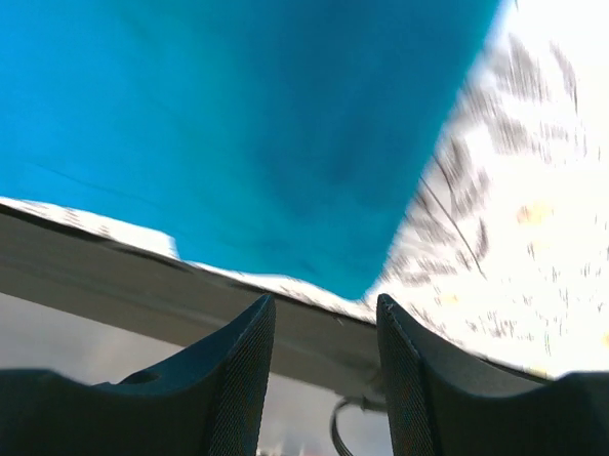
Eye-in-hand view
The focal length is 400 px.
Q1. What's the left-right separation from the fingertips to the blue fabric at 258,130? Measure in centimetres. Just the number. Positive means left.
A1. +2.2

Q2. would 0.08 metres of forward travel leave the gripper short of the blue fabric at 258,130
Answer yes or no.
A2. no

